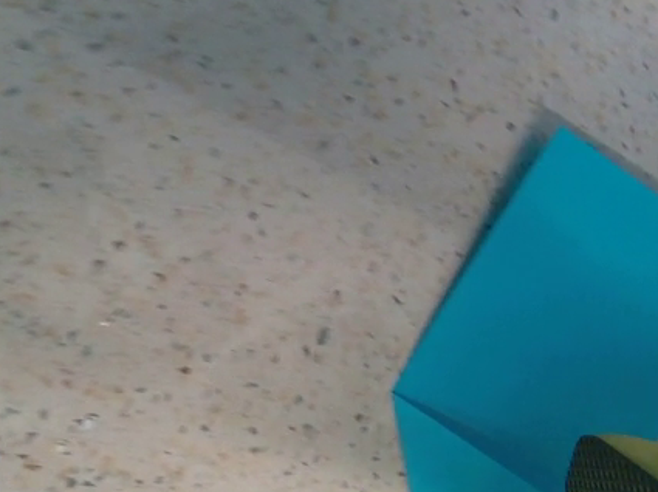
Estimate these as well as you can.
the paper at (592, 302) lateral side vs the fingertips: Right
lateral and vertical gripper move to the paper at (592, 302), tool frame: 10.6 cm to the right and 3.8 cm down
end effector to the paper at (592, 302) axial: 10.5 cm
